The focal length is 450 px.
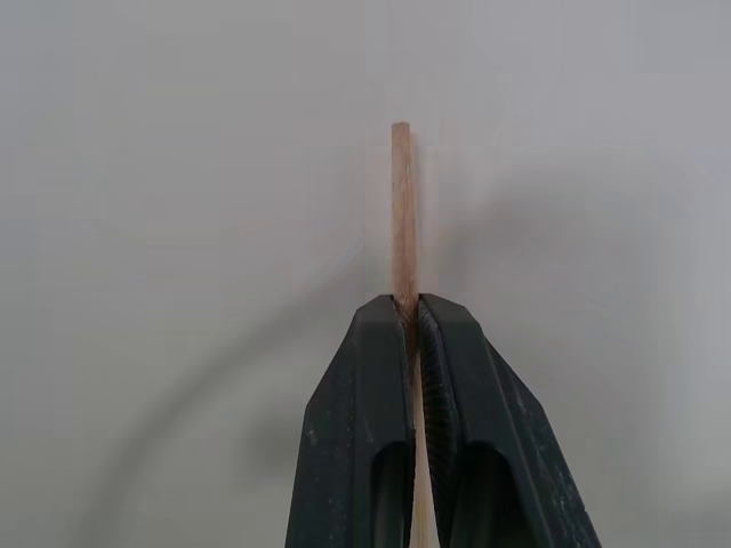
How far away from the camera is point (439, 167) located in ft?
0.36

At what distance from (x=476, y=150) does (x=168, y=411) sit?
0.10 meters

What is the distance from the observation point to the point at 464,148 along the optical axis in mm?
111

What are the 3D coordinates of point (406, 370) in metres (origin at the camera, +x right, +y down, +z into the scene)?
(0.006, 0.015, 0.069)

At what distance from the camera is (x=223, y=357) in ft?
0.35

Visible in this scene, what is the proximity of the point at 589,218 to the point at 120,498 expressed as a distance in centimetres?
13.1

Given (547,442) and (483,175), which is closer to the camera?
(547,442)

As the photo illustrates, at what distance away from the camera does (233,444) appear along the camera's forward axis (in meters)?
0.10

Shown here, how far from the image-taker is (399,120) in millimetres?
109

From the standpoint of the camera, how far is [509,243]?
0.361ft

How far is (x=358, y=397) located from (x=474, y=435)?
0.055 feet

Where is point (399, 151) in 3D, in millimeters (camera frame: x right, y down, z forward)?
(8, -30, 109)

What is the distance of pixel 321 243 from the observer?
10.8 centimetres

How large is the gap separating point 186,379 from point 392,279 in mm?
54

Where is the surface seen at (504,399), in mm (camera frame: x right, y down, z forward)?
(20, 18, 66)

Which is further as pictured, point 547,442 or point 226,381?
point 226,381

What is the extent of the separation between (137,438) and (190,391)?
0.054 ft

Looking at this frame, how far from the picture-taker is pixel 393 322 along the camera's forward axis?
0.257 ft

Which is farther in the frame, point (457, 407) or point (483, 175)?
point (483, 175)

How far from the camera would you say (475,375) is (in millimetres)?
69
